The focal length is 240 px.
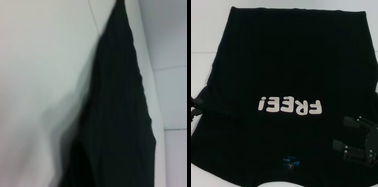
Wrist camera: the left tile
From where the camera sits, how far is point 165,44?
99.2cm

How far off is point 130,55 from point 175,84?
58.1 centimetres

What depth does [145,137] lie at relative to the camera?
667 mm

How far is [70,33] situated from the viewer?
27.5 centimetres

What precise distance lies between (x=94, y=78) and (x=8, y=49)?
0.591 ft

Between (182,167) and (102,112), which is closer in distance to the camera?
(102,112)

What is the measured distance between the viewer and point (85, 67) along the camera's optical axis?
309 millimetres

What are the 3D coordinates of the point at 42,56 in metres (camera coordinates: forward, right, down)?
(0.209, -0.045, -0.033)

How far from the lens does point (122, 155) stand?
0.42m

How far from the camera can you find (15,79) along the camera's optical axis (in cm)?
16.9

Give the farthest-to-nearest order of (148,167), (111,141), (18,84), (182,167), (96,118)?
1. (182,167)
2. (148,167)
3. (111,141)
4. (96,118)
5. (18,84)

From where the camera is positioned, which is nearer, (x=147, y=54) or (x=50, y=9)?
(x=50, y=9)

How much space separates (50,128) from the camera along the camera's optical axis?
0.21m

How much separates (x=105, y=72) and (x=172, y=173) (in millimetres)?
880

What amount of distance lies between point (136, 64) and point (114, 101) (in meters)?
0.27

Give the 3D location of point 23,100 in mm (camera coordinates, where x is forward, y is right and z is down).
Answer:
(176, -52, 5)

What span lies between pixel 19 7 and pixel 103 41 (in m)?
0.22

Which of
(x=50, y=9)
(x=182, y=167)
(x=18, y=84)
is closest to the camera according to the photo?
(x=18, y=84)

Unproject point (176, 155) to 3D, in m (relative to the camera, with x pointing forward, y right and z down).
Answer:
(1.147, 0.387, 0.291)

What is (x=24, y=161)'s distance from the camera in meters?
0.17

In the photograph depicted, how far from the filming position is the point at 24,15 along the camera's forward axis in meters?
0.19

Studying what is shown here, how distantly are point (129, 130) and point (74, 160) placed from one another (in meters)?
0.27

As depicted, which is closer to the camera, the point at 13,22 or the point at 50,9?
the point at 13,22
